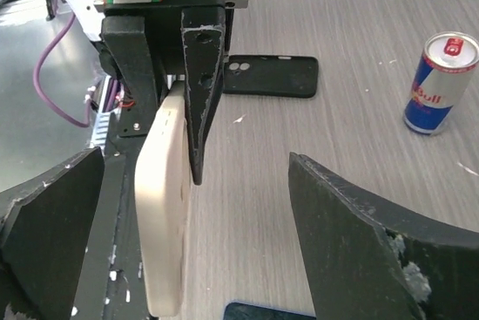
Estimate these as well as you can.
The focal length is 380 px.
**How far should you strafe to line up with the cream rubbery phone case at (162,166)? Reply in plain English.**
Maybe 1.2 cm left.

